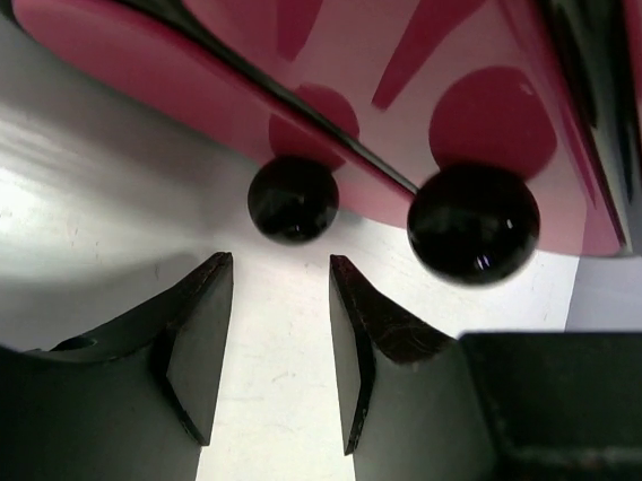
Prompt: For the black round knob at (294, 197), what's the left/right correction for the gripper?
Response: Right 0.005m.

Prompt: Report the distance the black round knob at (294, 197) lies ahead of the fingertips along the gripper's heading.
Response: About 0.006m.

